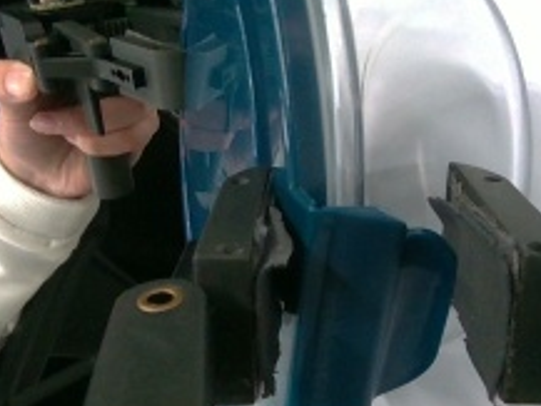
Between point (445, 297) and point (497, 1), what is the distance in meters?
0.15

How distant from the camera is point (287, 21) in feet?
0.30

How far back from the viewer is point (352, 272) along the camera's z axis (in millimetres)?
80

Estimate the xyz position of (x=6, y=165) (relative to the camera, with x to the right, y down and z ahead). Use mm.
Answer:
(-158, -23, 339)

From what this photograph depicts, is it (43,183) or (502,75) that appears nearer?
(502,75)

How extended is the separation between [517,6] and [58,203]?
29.1 centimetres

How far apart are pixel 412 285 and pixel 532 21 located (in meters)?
0.14

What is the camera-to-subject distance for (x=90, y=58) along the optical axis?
0.22 metres

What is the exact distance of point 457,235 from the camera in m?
0.09

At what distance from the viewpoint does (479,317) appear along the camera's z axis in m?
0.08

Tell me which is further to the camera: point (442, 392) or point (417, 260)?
point (442, 392)

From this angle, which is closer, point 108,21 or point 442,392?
point 442,392

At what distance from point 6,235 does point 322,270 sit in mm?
353

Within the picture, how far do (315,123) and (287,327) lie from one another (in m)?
0.03

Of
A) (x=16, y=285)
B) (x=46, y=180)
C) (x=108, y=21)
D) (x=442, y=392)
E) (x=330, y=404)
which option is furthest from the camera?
(x=16, y=285)

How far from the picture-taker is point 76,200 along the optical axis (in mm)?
362

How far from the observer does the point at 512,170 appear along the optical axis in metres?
0.16

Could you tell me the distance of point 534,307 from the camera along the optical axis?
0.07 metres

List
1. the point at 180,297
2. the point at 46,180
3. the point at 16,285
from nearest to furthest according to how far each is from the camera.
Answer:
1. the point at 180,297
2. the point at 46,180
3. the point at 16,285

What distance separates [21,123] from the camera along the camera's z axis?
11.59 inches

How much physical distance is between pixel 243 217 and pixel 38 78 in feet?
0.61

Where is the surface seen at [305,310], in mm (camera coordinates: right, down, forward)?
(5, 16, 82)

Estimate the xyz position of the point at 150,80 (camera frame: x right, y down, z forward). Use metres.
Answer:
(-0.045, -0.047, 0.209)
